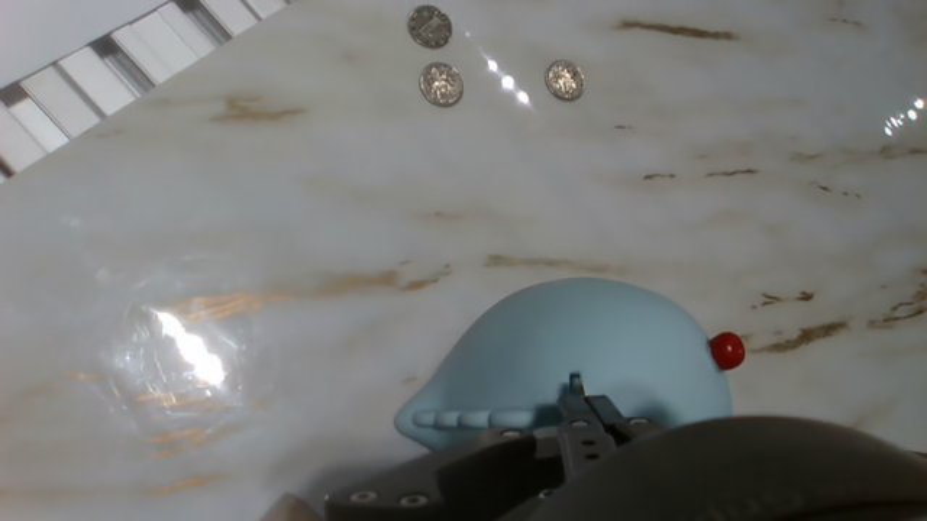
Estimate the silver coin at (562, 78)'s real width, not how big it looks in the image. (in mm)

24 millimetres

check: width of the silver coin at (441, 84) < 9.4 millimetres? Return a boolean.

false

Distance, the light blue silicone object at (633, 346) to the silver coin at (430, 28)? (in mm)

218 millimetres

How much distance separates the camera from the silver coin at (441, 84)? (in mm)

358 millimetres

